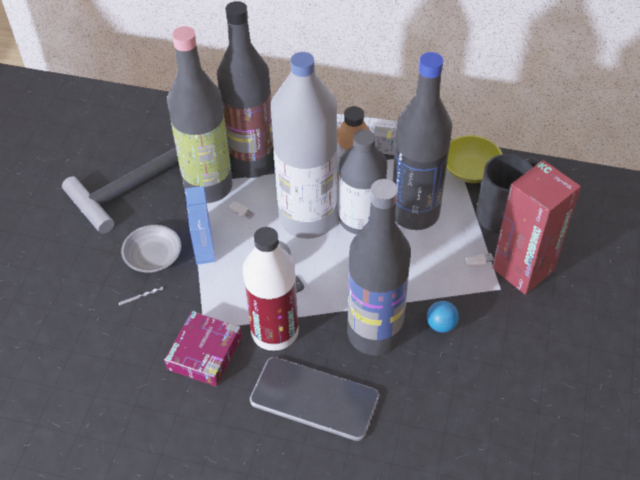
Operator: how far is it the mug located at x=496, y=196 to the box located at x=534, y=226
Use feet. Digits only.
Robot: 0.4
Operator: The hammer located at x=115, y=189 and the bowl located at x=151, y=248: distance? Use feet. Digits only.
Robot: 0.4
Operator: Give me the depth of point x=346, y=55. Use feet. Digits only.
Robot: 5.9
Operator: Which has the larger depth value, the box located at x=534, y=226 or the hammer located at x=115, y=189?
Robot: hammer
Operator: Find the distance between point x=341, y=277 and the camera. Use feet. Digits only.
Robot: 4.4
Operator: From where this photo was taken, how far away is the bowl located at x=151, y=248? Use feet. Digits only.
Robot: 4.5
